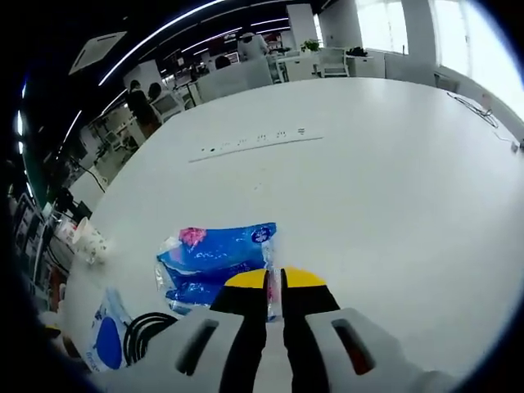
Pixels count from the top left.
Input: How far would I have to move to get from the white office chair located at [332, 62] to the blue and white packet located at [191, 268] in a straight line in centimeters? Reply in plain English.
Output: Taking depth into account, the white office chair located at [332, 62] and the blue and white packet located at [191, 268] are 327.1 centimetres apart.
